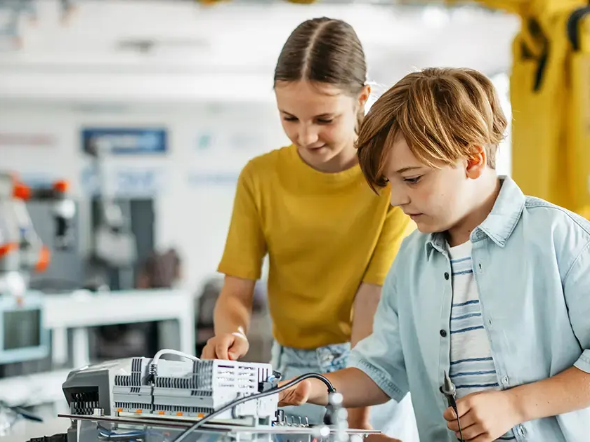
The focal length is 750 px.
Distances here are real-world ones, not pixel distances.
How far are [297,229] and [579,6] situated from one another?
221 centimetres

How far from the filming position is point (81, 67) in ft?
25.0

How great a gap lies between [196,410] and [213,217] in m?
7.47

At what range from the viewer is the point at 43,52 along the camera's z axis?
706 cm

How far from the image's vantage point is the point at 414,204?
1030 mm

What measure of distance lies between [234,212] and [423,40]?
5582 mm

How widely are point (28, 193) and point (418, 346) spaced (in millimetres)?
3440

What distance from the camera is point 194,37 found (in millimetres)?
6752

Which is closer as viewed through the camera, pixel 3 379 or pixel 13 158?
pixel 3 379

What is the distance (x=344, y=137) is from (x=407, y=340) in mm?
373

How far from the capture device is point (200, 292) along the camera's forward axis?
635cm

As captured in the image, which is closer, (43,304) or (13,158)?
(43,304)

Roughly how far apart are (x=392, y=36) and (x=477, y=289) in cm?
577

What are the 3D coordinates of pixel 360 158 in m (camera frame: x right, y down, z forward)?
(0.09, -0.09, 1.09)

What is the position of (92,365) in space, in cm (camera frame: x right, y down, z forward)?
(-27, 20, 100)

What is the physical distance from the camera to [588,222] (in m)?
1.05

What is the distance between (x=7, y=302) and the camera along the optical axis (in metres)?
3.50

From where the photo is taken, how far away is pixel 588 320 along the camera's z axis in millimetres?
978

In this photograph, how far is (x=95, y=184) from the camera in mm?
8147

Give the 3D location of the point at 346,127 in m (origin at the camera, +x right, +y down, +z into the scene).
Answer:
(0.09, -0.16, 1.31)

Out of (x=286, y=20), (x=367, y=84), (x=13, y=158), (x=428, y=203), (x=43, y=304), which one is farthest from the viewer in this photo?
(x=13, y=158)

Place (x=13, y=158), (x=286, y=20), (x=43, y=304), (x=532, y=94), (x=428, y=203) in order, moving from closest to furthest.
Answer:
(x=428, y=203) → (x=532, y=94) → (x=43, y=304) → (x=286, y=20) → (x=13, y=158)

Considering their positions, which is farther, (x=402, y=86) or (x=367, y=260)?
(x=367, y=260)
